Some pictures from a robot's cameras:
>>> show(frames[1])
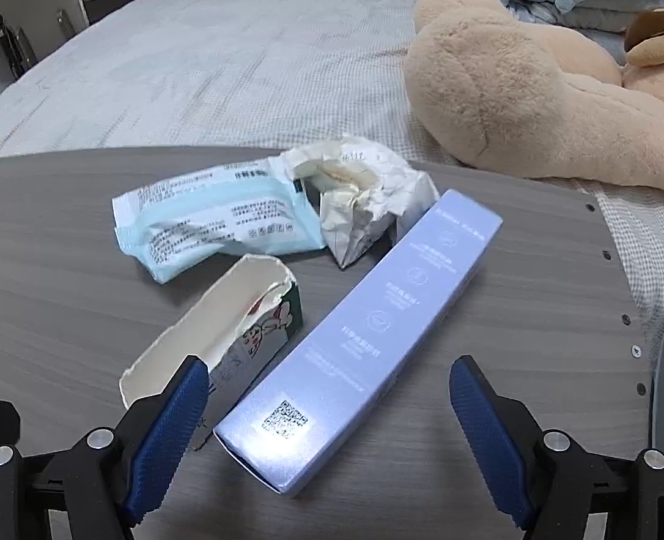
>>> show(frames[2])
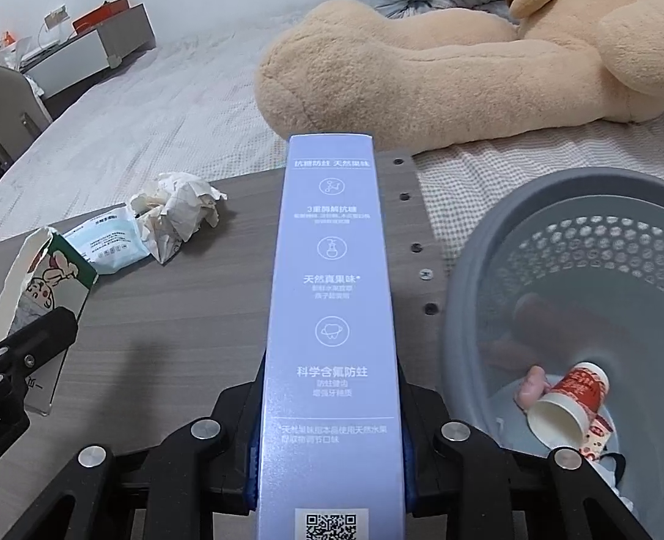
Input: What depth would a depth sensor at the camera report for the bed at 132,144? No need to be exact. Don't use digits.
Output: sixty-eight centimetres
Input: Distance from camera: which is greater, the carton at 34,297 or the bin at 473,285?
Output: the bin
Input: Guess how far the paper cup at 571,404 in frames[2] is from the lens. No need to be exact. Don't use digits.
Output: twenty-nine centimetres
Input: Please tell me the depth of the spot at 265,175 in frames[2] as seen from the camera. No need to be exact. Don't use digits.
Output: thirty-one centimetres
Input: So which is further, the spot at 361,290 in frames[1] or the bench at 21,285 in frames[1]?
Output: the bench at 21,285 in frames[1]
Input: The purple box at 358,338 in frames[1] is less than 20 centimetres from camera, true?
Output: yes
